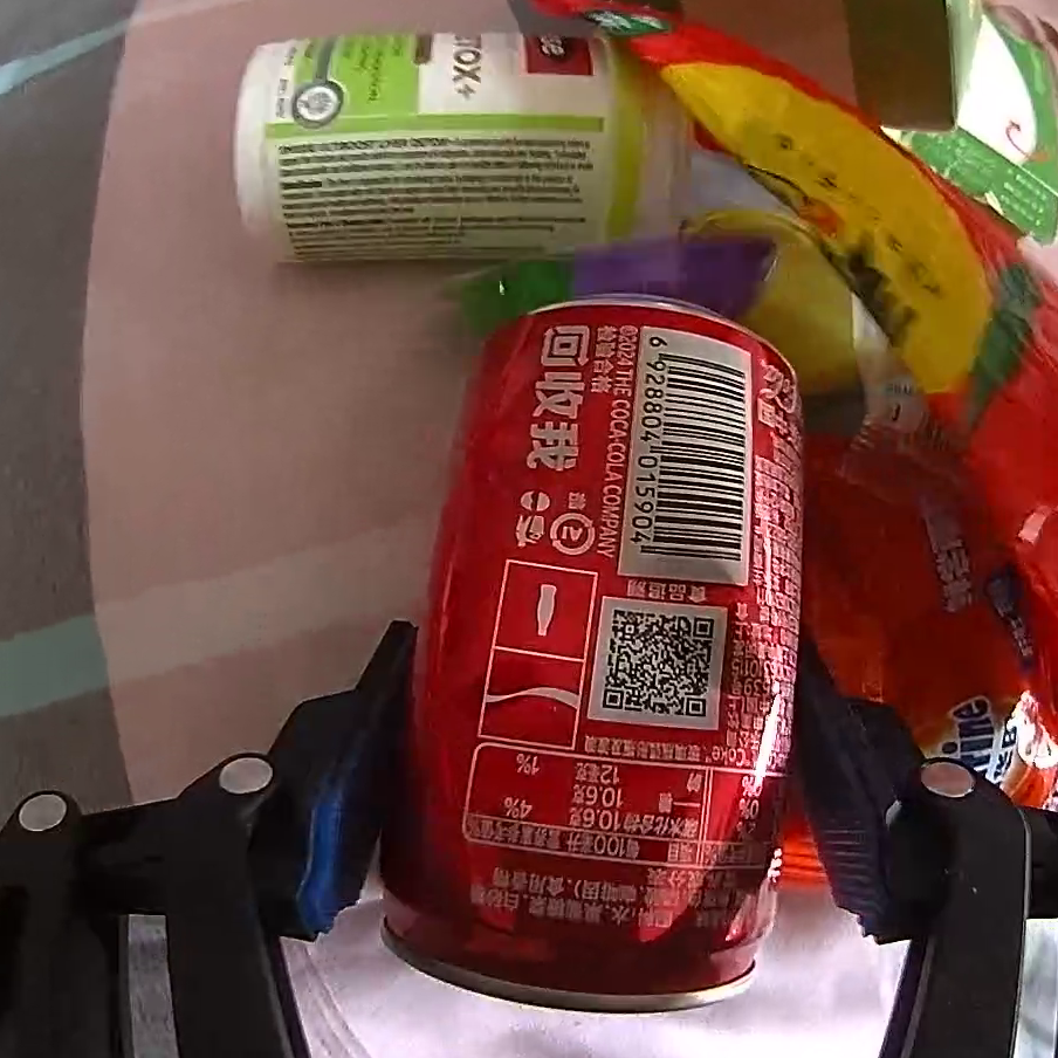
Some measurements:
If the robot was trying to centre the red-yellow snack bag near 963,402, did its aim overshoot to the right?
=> no
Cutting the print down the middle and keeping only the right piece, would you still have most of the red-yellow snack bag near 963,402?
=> yes
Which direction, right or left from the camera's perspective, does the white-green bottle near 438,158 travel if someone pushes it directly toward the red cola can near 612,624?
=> right
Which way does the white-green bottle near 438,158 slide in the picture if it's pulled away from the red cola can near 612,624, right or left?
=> left
